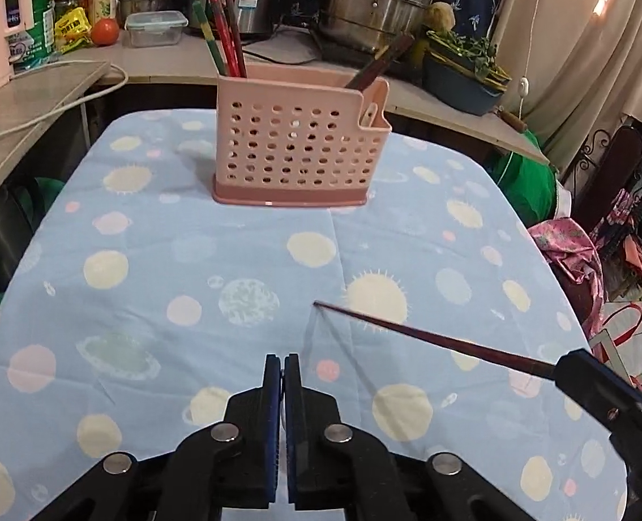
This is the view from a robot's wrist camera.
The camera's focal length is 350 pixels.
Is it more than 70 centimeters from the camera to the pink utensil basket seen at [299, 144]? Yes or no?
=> no
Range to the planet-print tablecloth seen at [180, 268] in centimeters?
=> Maybe 29.7 centimeters.
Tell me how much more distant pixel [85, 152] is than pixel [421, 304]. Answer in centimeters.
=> By about 23.2 centimeters.
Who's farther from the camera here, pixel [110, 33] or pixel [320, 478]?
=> The farther one is pixel [110, 33].
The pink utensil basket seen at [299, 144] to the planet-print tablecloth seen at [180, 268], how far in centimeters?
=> Approximately 16.8 centimeters.
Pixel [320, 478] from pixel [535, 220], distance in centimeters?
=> ~116.4 centimeters
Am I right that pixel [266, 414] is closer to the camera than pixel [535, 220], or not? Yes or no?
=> yes
